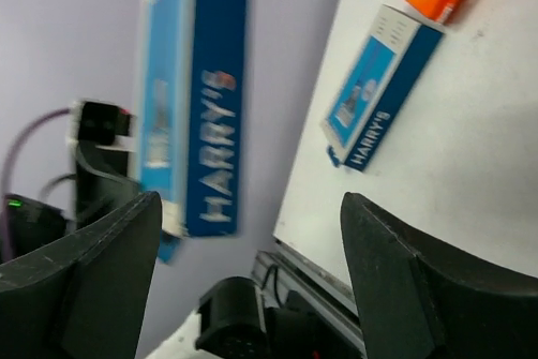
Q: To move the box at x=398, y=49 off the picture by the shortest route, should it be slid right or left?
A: Right.
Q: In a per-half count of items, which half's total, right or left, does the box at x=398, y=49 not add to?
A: Left.
